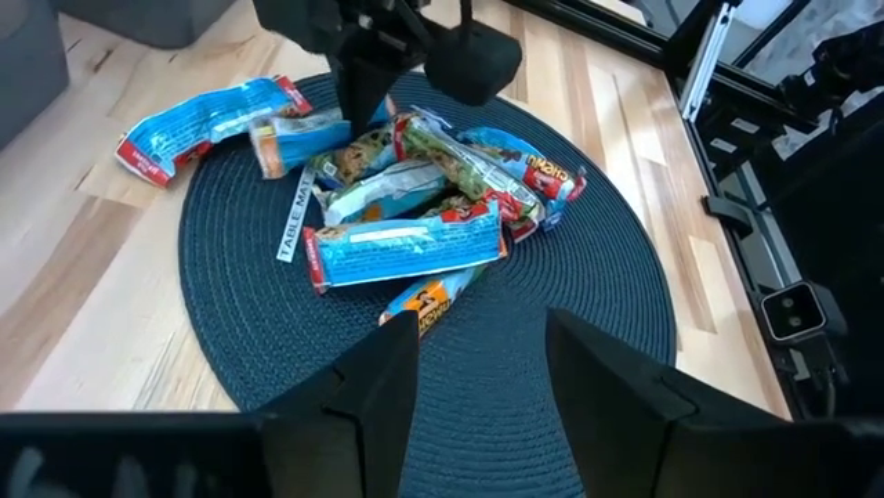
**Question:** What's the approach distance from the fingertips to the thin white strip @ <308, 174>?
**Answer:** 21.9 centimetres

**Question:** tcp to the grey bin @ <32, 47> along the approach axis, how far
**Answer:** 18.1 centimetres

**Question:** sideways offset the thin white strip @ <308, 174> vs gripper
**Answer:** 10.7 centimetres to the left

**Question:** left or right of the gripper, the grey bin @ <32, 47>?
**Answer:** left

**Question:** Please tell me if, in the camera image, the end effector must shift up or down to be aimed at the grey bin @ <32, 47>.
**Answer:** up

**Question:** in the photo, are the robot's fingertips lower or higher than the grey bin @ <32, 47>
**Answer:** lower

